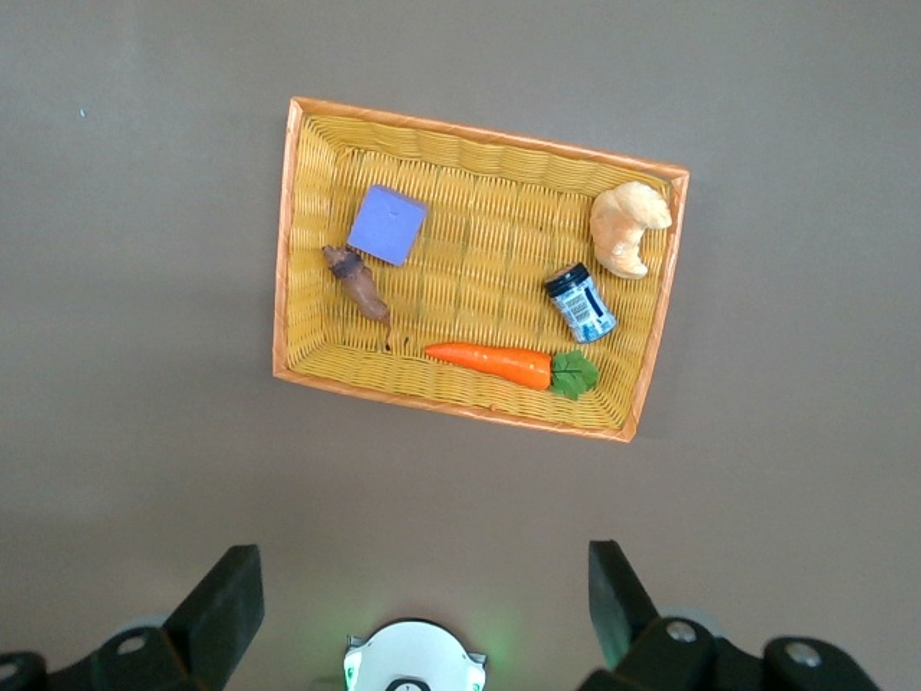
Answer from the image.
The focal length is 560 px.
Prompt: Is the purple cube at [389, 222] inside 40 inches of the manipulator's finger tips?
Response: yes

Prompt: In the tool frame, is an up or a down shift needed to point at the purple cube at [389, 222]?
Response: up

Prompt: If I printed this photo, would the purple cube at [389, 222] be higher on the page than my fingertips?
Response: yes

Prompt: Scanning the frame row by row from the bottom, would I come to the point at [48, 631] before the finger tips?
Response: yes

